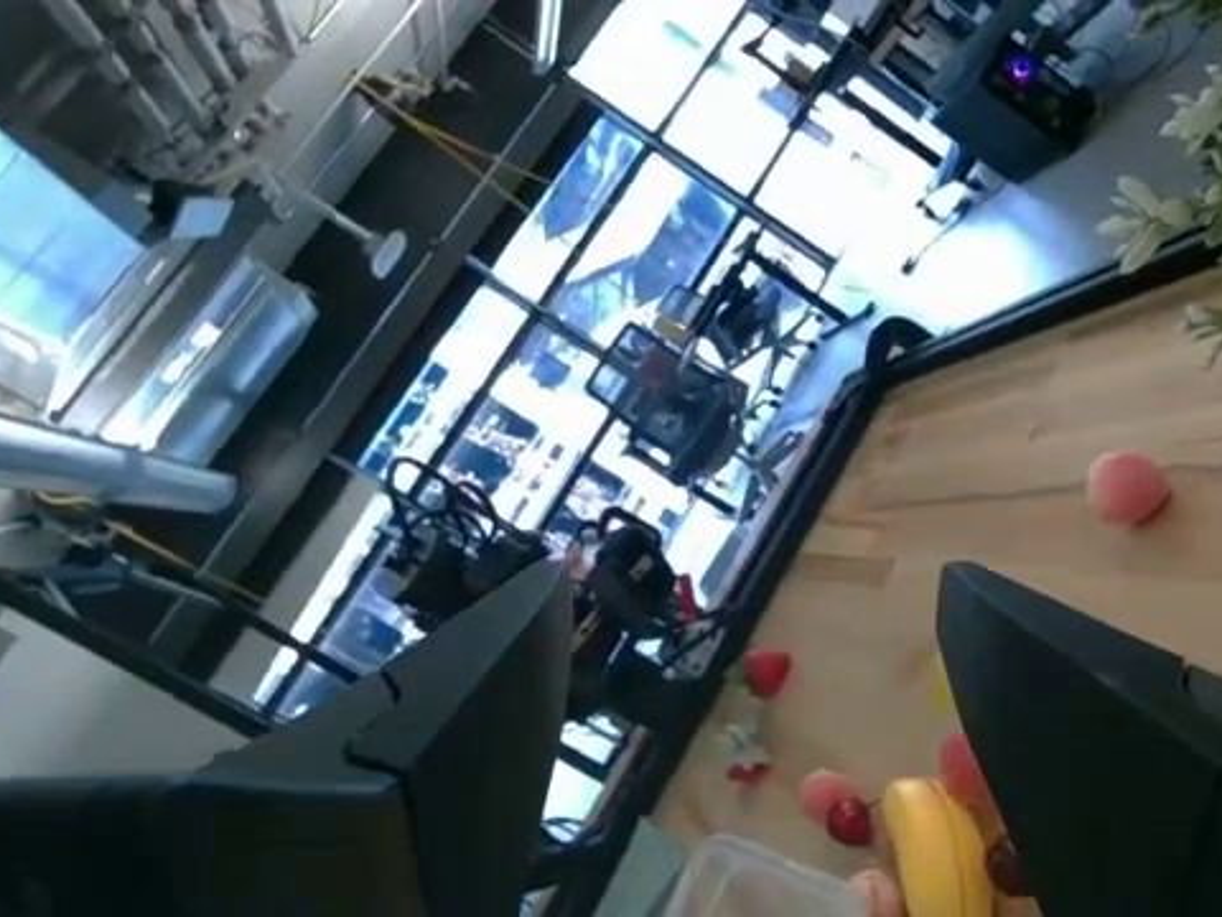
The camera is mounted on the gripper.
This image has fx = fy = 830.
Which way must the camera pan, left or right, for the red cherry at x=846, y=816 to arrive at the middle of the frame?
=> Right.
If you walked around to the far side and faced the camera, would the pink fruit at x=1129, y=492 be on your right or left relative to the red cherry at x=846, y=816?
=> Left.
Which direction of camera yaw, left or right, would bring the pink fruit at x=1129, y=492 closer to the middle of the image?
=> Right.
